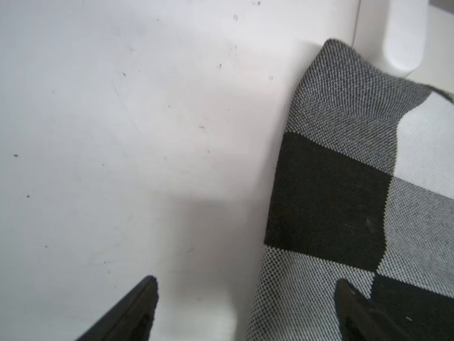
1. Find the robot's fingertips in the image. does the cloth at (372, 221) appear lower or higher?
higher
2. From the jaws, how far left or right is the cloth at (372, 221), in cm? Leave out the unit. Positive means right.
+9.0
